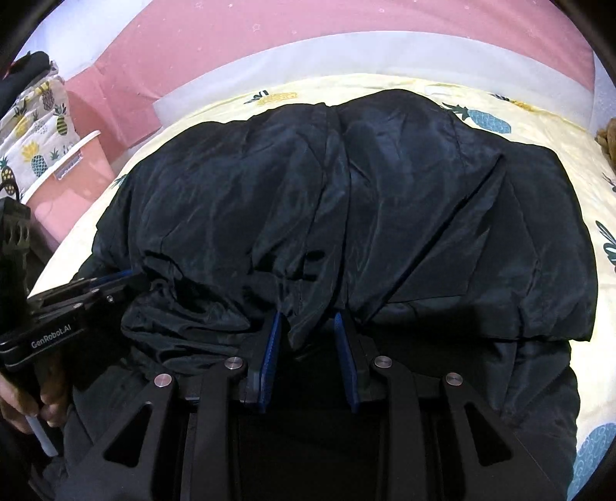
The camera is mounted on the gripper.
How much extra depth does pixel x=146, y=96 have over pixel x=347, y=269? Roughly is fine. Roughly 53 centimeters.
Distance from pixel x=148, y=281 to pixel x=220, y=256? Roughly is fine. Roughly 8 centimeters.
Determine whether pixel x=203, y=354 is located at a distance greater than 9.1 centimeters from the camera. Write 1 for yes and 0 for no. 1
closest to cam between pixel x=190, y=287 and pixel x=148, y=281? Pixel x=190, y=287.
